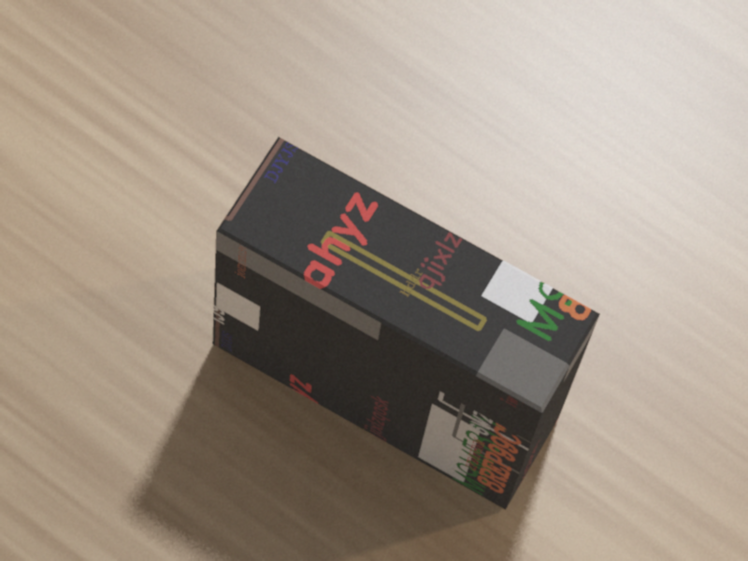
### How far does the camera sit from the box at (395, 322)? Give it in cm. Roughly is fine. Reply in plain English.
From the viewpoint of this photo, the box at (395, 322) is 58 cm away.

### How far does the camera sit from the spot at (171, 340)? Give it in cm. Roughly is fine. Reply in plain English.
From the viewpoint of this photo, the spot at (171, 340) is 65 cm away.

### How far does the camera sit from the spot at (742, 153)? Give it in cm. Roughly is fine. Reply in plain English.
From the viewpoint of this photo, the spot at (742, 153) is 68 cm away.

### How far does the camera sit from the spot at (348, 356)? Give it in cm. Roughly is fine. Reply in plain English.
From the viewpoint of this photo, the spot at (348, 356) is 61 cm away.

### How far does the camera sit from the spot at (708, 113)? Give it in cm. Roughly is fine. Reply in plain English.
From the viewpoint of this photo, the spot at (708, 113) is 68 cm away.

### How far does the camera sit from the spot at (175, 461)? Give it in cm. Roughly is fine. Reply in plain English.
From the viewpoint of this photo, the spot at (175, 461) is 64 cm away.

